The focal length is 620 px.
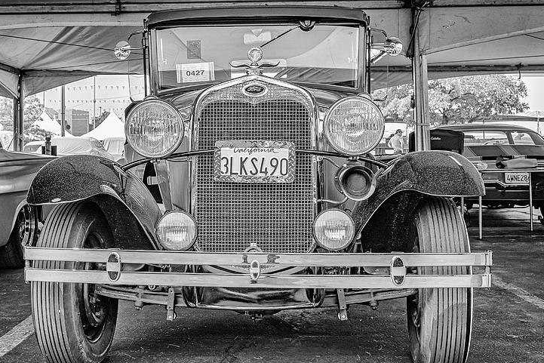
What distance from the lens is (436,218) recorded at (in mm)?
2874

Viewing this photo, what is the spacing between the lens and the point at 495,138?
430 inches

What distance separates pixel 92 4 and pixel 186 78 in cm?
533

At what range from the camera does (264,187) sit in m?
3.02

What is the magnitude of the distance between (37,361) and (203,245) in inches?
43.7

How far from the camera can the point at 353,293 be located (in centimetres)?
298

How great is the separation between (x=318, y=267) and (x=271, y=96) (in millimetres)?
872

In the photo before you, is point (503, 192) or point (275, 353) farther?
point (503, 192)

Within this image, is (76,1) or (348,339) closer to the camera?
(348,339)

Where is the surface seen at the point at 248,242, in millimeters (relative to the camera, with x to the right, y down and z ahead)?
(-114, 297, 3003)

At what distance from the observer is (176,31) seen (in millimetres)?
4021

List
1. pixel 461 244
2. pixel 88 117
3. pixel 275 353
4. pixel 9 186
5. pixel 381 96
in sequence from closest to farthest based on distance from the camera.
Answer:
pixel 461 244
pixel 275 353
pixel 381 96
pixel 9 186
pixel 88 117

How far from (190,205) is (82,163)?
56 centimetres

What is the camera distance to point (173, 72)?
13.3 feet

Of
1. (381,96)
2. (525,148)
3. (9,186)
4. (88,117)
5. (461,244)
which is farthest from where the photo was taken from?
(88,117)

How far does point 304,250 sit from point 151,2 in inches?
264

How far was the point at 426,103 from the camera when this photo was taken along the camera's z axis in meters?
9.12

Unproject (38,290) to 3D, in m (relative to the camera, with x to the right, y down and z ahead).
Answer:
(-1.07, 0.50, 2.79)

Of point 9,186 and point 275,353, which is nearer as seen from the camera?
point 275,353

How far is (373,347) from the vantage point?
346 cm

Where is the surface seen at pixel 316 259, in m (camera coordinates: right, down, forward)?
(0.19, 0.33, 2.61)

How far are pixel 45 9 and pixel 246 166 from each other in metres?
6.88

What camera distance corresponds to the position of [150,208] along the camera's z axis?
3.07 metres
